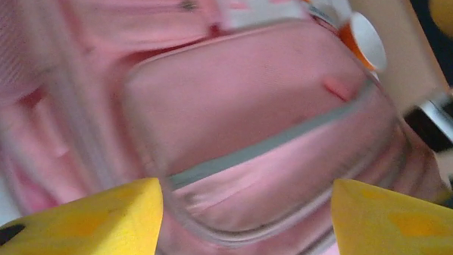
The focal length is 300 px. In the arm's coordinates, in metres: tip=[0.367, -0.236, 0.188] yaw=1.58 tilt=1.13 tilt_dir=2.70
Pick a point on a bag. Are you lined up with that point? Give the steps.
Bag: pixel (242, 90)
Spot straight below the gripper: (104, 215)
Error right in the picture ≈ 0.079 m
Error up in the picture ≈ 0.094 m
Picture right, in the arm's axes = (cos(yaw), sin(yaw)) = (cos(1.58), sin(1.58)) = (-0.009, 1.000)
Picture up, in the arm's axes = (-sin(yaw), cos(yaw)) = (-1.000, -0.009)
Move = error right × picture right + error up × picture up = 0.079 × (-0.009, 1.000) + 0.094 × (-1.000, -0.009) = (-0.095, 0.078) m
Goal = tip + move = (0.367, -0.236) + (-0.095, 0.078) = (0.272, -0.158) m
Distance to move = √((-0.095)² + 0.078²) = 0.123 m
Lined up (within 0.02 m)? 0.123 ≥ 0.02, so no
